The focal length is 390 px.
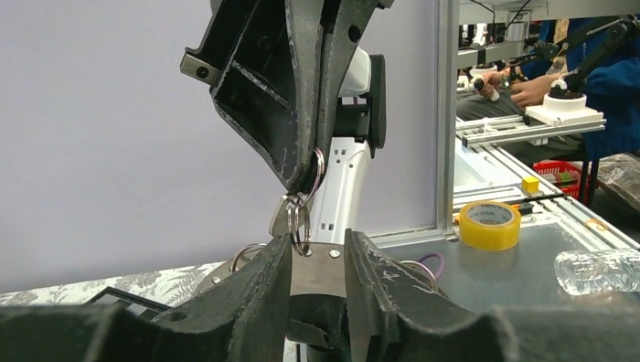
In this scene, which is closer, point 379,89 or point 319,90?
point 319,90

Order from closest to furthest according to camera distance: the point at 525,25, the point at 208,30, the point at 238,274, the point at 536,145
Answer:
the point at 238,274, the point at 208,30, the point at 525,25, the point at 536,145

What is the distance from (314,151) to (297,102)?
0.068 feet

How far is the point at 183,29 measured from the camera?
24.69 inches

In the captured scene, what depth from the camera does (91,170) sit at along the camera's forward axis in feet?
2.32

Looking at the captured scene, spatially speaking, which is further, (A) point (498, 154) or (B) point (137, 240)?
(A) point (498, 154)

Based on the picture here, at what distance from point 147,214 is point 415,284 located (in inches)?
29.37

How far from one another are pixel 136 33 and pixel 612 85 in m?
1.33

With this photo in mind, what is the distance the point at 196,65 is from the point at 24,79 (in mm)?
618

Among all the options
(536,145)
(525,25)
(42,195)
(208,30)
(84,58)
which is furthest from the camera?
(536,145)

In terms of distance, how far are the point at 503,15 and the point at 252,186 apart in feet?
1.99

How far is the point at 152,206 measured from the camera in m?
0.74

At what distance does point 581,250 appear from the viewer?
672 mm

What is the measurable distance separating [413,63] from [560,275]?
1.333ft

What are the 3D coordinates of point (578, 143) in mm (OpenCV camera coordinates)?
(892, -128, 1345)

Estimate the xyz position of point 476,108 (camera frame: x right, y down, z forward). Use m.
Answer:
(0.550, -0.255, 1.379)

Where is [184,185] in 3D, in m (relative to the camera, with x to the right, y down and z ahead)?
(-0.252, 0.008, 0.731)

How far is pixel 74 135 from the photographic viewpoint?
2.231ft

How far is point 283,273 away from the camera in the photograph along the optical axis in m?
0.13

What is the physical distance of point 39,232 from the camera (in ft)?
2.45

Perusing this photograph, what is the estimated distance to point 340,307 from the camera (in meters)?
0.42

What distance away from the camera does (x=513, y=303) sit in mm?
583

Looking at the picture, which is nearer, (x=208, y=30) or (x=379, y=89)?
(x=208, y=30)
